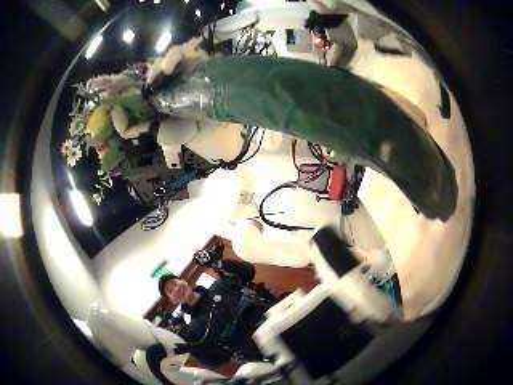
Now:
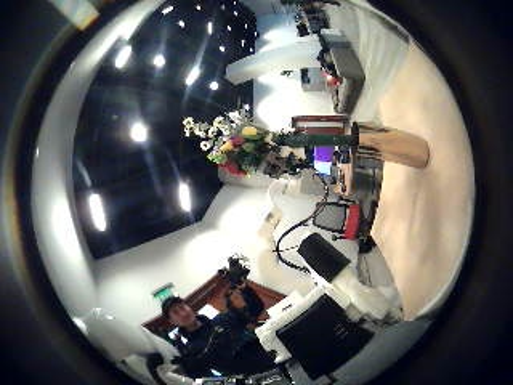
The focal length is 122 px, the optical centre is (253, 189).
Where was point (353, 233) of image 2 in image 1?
[338, 194]
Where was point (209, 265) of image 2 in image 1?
[198, 234]
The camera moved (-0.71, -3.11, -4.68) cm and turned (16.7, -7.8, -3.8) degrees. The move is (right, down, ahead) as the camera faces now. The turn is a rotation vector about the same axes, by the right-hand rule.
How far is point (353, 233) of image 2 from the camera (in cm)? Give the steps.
Match in image 1: (338, 194)
Lens distortion: too large to triangulate
Depth ≈ 130.8 cm
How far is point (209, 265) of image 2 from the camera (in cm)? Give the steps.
Match in image 1: (198, 234)
Lens distortion: too large to triangulate
Depth ≈ 167.2 cm
